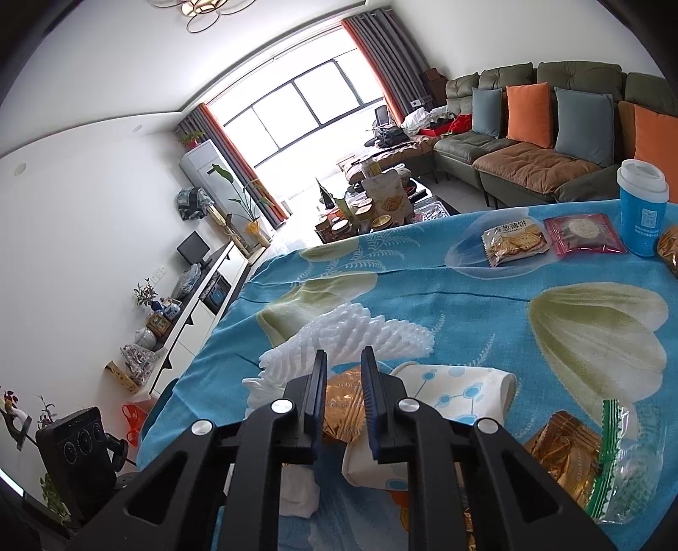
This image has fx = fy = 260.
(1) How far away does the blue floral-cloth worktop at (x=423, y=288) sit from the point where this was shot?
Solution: 22.3 cm.
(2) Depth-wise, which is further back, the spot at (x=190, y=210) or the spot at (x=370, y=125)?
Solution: The spot at (x=370, y=125).
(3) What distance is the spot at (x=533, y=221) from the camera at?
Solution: 19.0 cm.
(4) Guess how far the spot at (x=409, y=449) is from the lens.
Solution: 6.3 cm.
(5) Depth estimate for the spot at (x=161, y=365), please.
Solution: 138.0 cm.
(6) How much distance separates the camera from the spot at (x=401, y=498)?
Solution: 9.7 cm.
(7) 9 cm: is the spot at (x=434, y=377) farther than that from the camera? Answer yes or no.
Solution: Yes.
